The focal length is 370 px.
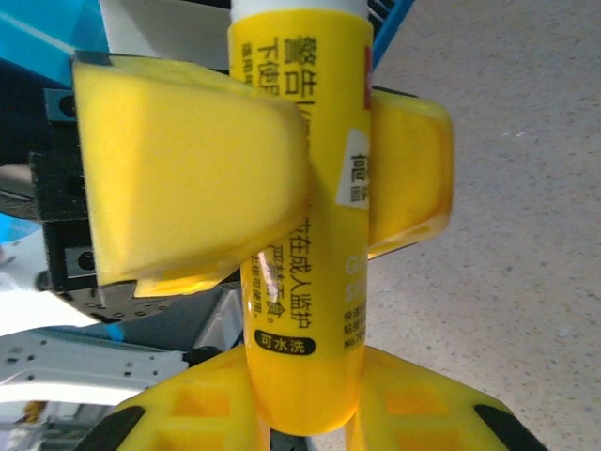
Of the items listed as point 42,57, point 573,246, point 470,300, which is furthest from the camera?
point 42,57

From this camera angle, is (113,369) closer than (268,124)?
No

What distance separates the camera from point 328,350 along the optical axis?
65 mm

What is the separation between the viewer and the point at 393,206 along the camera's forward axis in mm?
66

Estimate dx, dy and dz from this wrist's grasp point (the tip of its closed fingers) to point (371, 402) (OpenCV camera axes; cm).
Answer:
(1.1, -0.4, -2.9)

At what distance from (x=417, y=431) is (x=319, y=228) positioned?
1.41 inches

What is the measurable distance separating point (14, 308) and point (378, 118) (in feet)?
0.852

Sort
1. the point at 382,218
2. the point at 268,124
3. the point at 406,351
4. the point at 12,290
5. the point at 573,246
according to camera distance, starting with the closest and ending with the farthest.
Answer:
the point at 268,124 < the point at 382,218 < the point at 12,290 < the point at 573,246 < the point at 406,351

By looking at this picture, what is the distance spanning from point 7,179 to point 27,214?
2.1 centimetres

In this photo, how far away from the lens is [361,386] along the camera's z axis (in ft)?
0.229

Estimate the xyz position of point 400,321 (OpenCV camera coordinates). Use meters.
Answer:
(0.105, 0.098, 0.389)

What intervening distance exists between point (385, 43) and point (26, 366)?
2.126ft

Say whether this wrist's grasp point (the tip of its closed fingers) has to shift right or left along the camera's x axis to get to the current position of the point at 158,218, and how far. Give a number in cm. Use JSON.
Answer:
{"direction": "left", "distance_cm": 2.1}

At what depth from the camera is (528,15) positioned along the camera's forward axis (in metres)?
0.383

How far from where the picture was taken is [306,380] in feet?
0.213

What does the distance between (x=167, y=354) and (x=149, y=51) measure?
41.5 cm

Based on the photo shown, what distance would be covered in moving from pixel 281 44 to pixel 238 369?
6.2cm

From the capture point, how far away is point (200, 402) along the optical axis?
72 millimetres

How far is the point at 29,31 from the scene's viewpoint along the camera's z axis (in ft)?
1.569

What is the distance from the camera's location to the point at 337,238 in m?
0.061

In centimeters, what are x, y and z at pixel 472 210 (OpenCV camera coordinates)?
(16.9, -1.8, 36.2)

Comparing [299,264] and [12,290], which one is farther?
[12,290]

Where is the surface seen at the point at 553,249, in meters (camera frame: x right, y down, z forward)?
(0.200, 0.016, 0.289)

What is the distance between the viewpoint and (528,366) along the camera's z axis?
0.276m

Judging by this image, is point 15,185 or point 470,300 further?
point 470,300

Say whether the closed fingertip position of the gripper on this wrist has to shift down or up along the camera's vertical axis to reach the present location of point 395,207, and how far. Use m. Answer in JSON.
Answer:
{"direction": "up", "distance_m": 0.039}

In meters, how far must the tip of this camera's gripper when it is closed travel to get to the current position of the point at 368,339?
0.346
